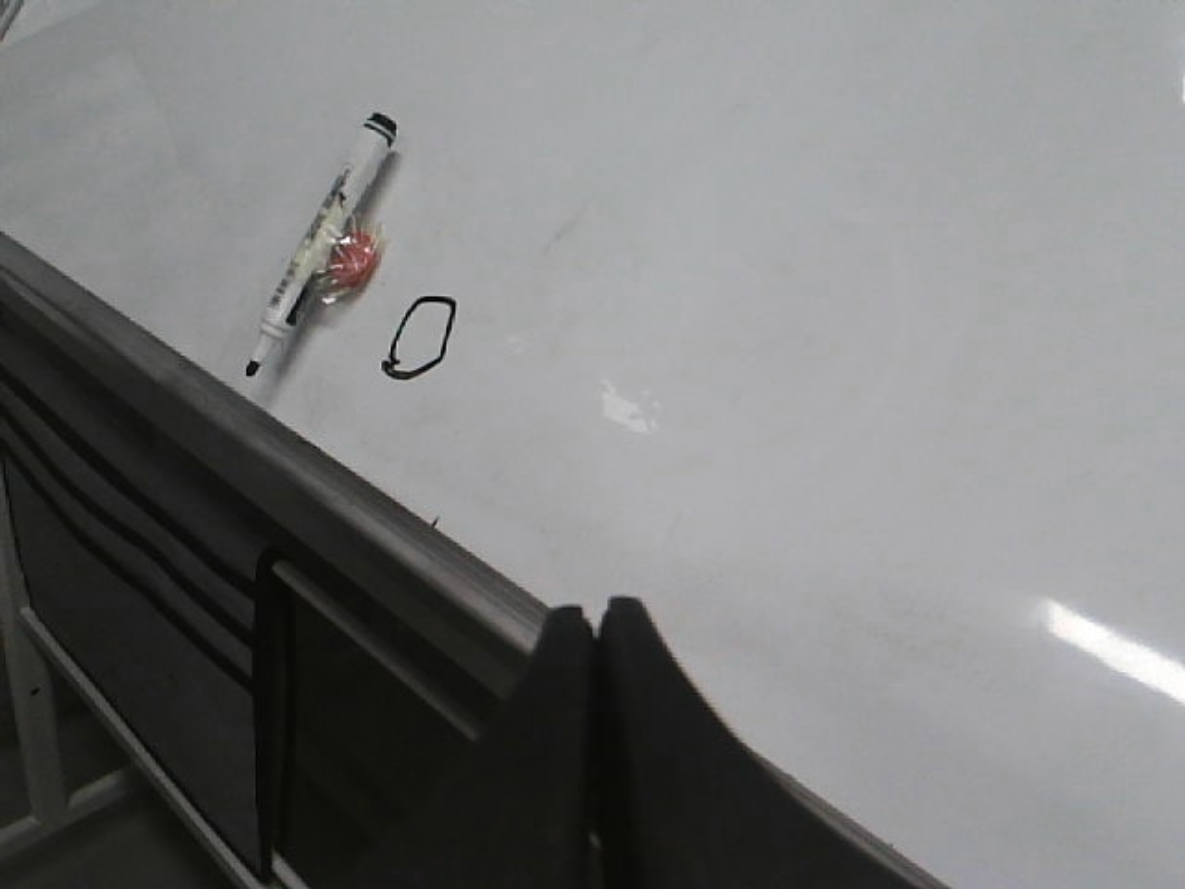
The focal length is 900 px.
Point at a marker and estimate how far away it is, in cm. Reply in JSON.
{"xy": [286, 306], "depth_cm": 42.3}
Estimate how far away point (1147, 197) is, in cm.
28.2
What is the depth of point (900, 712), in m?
0.27
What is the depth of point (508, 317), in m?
0.39
